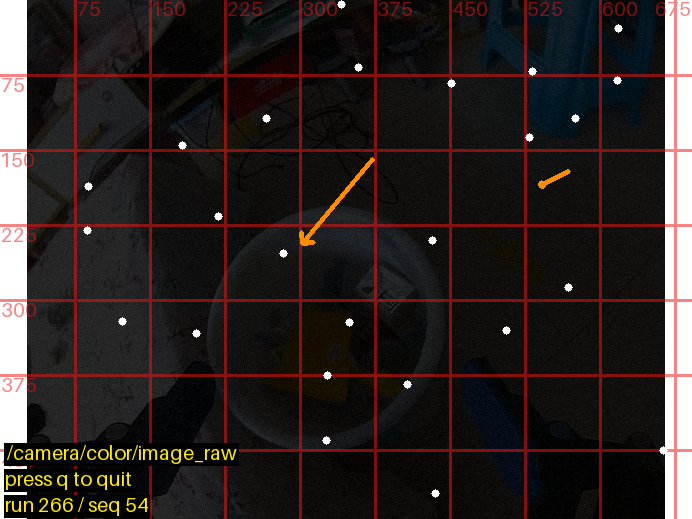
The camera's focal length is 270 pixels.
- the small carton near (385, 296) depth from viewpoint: 255 mm
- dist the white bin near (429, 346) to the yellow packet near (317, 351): 113 mm
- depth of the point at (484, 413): 80 mm
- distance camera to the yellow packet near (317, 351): 268 mm
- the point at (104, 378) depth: 244 mm
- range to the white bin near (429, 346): 197 mm
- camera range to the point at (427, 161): 568 mm
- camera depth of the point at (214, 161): 734 mm
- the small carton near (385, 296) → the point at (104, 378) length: 337 mm
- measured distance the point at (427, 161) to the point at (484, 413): 560 mm
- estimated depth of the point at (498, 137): 551 mm
